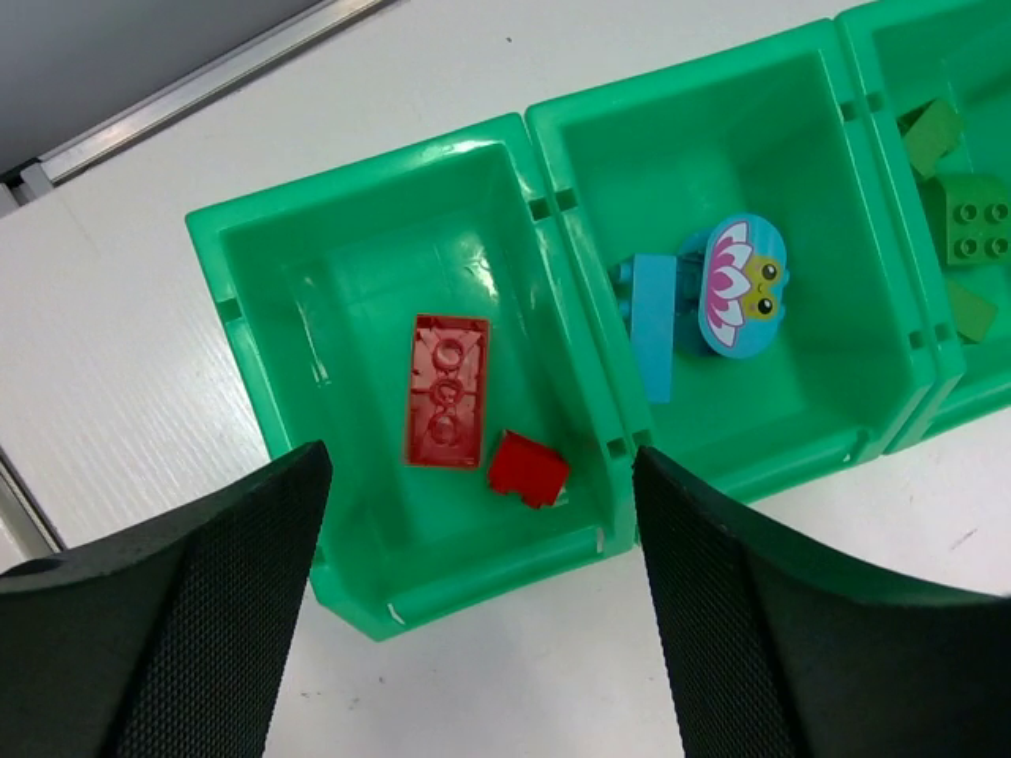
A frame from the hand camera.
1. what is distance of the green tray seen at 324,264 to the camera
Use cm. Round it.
28
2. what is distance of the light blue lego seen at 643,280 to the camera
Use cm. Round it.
26
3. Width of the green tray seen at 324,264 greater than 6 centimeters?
yes
